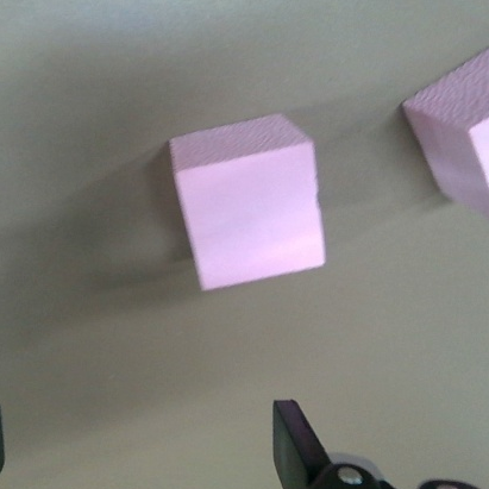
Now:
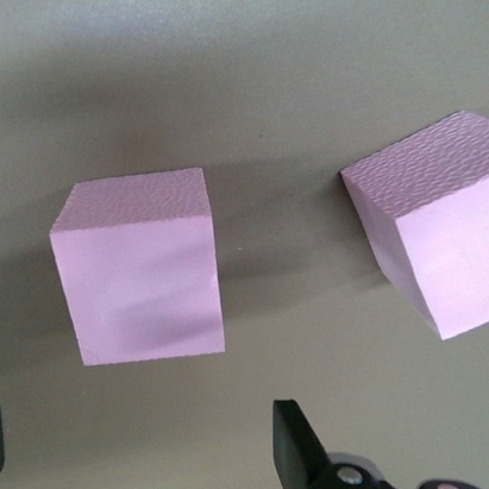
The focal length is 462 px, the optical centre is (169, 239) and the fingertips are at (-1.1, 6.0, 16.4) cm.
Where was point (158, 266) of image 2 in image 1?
[268, 191]
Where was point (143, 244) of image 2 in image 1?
[255, 173]
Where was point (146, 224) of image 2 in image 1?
[258, 155]
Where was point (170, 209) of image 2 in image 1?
[273, 143]
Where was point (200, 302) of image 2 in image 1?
[305, 220]
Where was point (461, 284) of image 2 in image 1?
out of view
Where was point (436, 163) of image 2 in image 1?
out of view
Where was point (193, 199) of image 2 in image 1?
[288, 133]
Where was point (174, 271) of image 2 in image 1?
[282, 195]
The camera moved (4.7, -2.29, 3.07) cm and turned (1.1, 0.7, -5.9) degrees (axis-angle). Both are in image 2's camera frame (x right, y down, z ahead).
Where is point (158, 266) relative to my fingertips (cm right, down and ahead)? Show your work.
Match in image 1: (268, 191)
Lens distortion: small
Without the rotation = (268, 191) rotated by (-1.1, -0.7, 5.9) degrees = (266, 210)
Disparity in x = 266 − 158 = 108 px
Pixels from centre = 266 − 169 = 97 px
Depth = (focal length × move right − pixels from centre × move ahead) ÷ disparity = (462 × 4.7 − 97 × 3.07) ÷ 108 = (2171.4 − 297.79) ÷ 108 = 1873.61 ÷ 108 = 17.3 cm
Right of the camera = (x − centre x) × depth ÷ focal length = (158 − 169) × 17.3 ÷ 462 = -0.4 cm
Down from the camera = (y − centre y) × depth ÷ focal length = (266 − 239) × 17.3 ÷ 462 = 1.0 cm
Offset = (right, down, depth) − fingertips = (-0.4, 1.0, 17.3) − (-1.1, 6.0, 16.4) = (0.7, -5.0, 0.9) cm
Would closing now pinch that exact spot? no
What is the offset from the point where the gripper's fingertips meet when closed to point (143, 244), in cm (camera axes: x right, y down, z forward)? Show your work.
Match in image 1: (255, 173)
Lens distortion: small
Without the rotation = (255, 173) rotated by (-1.1, -0.7, 5.9) degrees = (255, 191)
Disparity in x = 255 − 143 = 112 px
Pixels from centre = 255 − 169 = 86 px
Depth = (focal length × move right − pixels from centre × move ahead) ÷ disparity = (462 × 4.7 − 86 × 3.07) ÷ 112 = (2171.4 − 264.02) ÷ 112 = 1907.38 ÷ 112 = 17.0 cm
Right of the camera = (x − centre x) × depth ÷ focal length = (143 − 169) × 17.0 ÷ 462 = -1.0 cm
Down from the camera = (y − centre y) × depth ÷ focal length = (244 − 239) × 17.0 ÷ 462 = 0.2 cm
Offset = (right, down, depth) − fingertips = (-1.0, 0.2, 17.0) − (-1.1, 6.0, 16.4) = (0.1, -5.8, 0.6) cm
Would closing now pinch that exact spot? no
